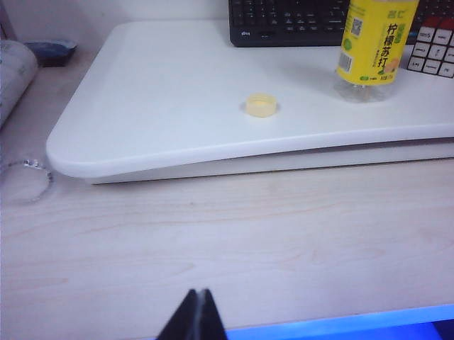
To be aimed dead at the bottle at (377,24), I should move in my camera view up.
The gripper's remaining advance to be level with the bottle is 285 mm.
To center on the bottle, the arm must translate right.
